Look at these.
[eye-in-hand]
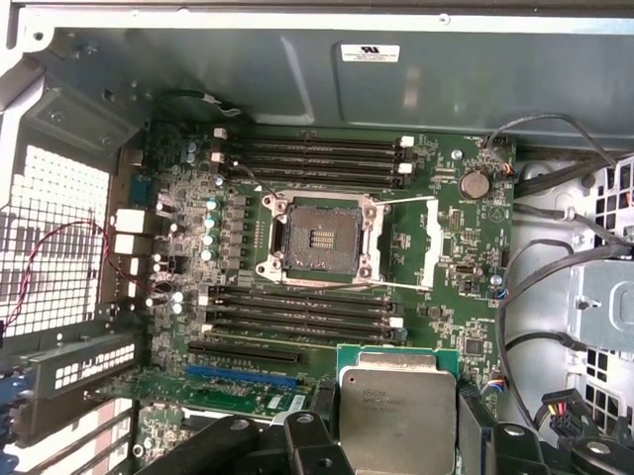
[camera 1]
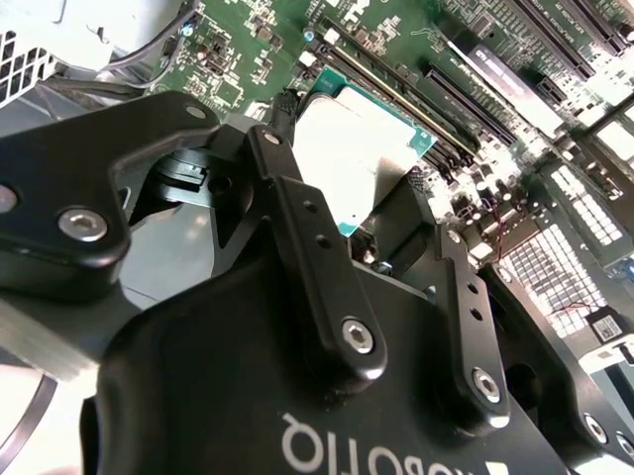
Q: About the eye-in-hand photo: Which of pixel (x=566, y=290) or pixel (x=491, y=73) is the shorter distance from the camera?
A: Pixel (x=491, y=73) is the nearer one.
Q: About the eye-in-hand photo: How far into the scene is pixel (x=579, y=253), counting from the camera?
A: It's about 23 cm away.
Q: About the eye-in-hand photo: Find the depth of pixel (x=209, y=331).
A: It's 32 cm away.
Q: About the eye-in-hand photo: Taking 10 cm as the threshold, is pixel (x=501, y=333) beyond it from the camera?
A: Yes.
